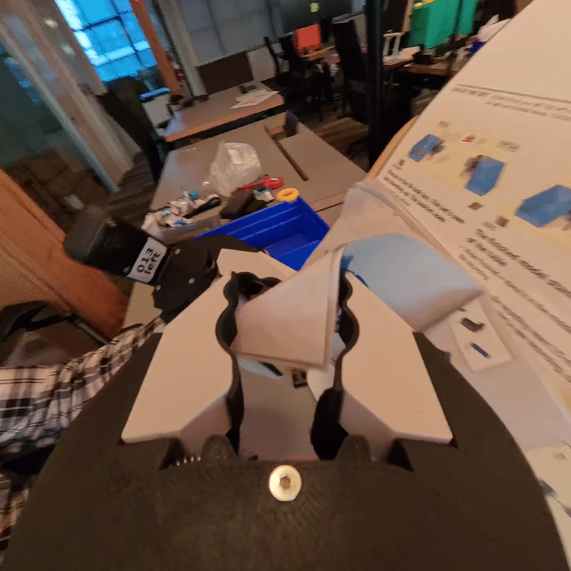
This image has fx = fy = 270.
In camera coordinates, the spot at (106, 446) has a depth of 0.06 metres.
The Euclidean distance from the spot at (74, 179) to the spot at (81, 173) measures 0.29 metres.
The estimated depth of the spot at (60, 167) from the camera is 3.52 metres.
